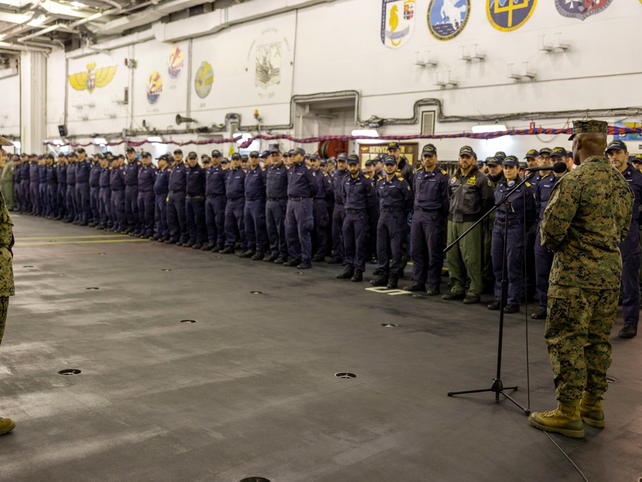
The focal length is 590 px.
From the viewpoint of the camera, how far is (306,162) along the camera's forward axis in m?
11.1

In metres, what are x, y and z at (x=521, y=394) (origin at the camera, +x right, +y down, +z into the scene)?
(1.37, 1.05, 4.07)

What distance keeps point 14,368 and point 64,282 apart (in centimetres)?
361

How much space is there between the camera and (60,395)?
371 cm

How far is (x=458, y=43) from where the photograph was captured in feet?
38.3

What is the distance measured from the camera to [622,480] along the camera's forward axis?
9.40 ft

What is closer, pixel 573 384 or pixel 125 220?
pixel 573 384

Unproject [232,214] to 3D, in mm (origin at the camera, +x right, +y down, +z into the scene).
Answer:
(-1655, -498, 11040)

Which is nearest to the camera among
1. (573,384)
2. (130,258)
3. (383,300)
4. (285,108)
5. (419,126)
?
(573,384)

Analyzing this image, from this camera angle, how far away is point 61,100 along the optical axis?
2581 centimetres

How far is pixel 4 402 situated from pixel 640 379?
14.5ft

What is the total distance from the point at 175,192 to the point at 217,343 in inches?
293

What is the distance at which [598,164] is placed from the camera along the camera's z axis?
339 centimetres

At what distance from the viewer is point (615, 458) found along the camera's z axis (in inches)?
123

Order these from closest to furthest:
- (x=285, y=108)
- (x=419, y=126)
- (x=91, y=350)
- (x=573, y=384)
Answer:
(x=573, y=384), (x=91, y=350), (x=419, y=126), (x=285, y=108)

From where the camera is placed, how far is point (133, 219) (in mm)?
13638

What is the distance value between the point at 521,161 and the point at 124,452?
9235mm

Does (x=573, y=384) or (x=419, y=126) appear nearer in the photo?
(x=573, y=384)

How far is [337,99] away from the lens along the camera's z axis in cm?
1438

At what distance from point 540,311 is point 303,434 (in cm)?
428

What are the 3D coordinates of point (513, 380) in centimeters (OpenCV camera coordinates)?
(142, 102, 437)

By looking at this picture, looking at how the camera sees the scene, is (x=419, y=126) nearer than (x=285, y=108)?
Yes

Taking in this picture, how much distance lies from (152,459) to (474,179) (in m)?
5.45
